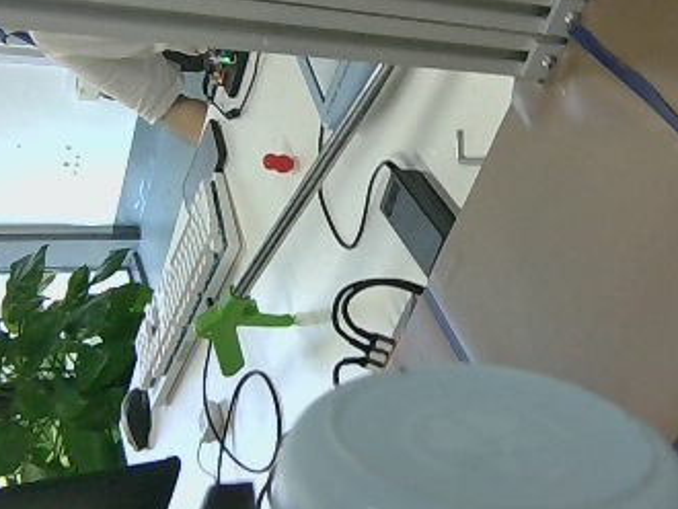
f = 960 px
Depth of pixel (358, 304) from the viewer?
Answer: 936 mm
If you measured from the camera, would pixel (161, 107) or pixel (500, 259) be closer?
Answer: pixel (500, 259)
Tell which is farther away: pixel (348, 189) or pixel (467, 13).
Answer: pixel (348, 189)
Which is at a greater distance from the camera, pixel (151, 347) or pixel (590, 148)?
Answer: pixel (151, 347)
